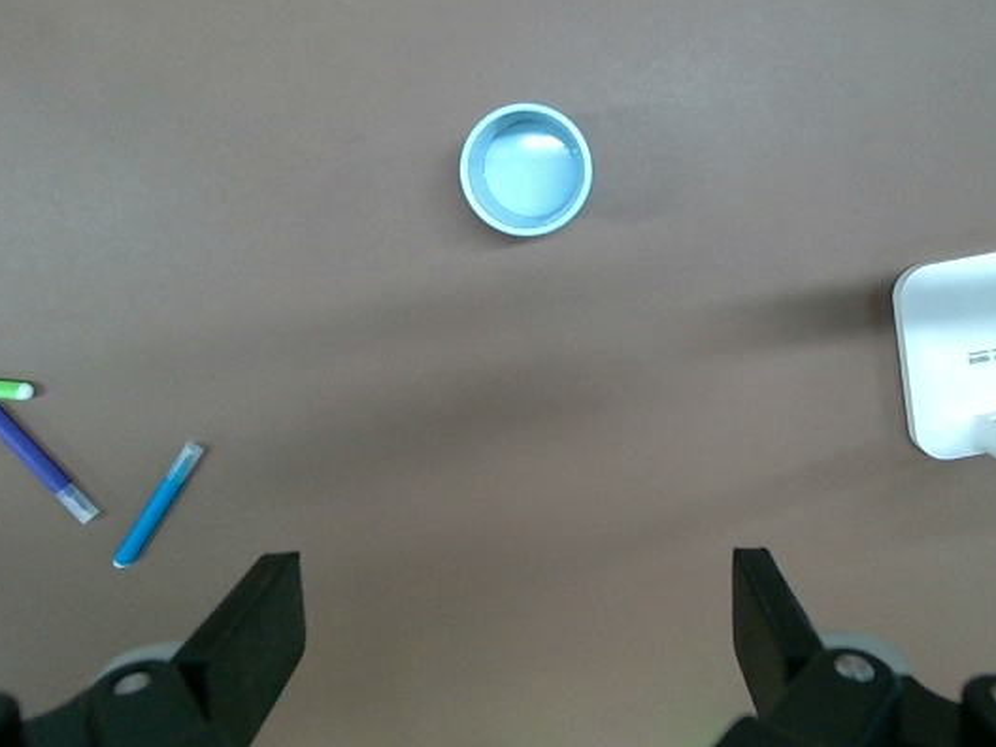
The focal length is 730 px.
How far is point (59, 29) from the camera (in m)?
0.582
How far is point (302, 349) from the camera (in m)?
0.619
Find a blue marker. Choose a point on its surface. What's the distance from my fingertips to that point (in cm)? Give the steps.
Where the fingertips would meet: at (518, 562), depth ≈ 16.4 cm
Blue marker: at (166, 493), depth ≈ 62.8 cm
Ahead = object depth - fingertip depth = 62.8 - 16.4 = 46.4 cm
Right of the fingertips ≈ -33.6 cm
Down from the fingertips ≈ 11.0 cm
Distance = √(ahead² + right² + down²) = √(46.4² + (-33.6)² + 11.0²) = 58.3 cm
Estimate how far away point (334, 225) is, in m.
0.603
